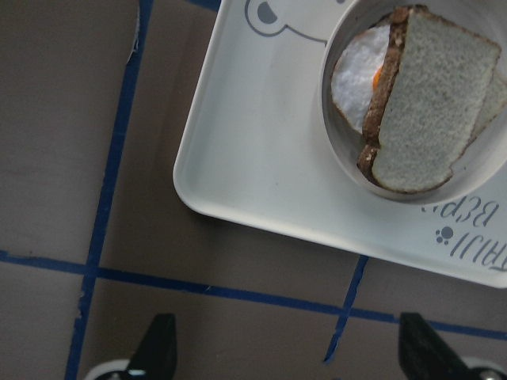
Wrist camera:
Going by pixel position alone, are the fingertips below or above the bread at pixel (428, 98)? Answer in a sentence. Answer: The fingertips appear below the bread at pixel (428, 98) in the 2D image.
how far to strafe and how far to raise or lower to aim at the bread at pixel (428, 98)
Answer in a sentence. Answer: Relative to where the gripper currently aims, the bread at pixel (428, 98) lies 0.118 metres right and 0.115 metres up.
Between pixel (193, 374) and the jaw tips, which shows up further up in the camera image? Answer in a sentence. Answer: In the camera image, the jaw tips appear further up.
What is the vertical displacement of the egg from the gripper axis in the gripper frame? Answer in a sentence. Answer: In the wrist view, the vertical jog that puts the tool tip in line with the egg is 0.139 metres up.
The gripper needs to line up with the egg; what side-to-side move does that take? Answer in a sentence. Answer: The left/right displacement of the egg relative to the tool tip is 0.071 metres right.
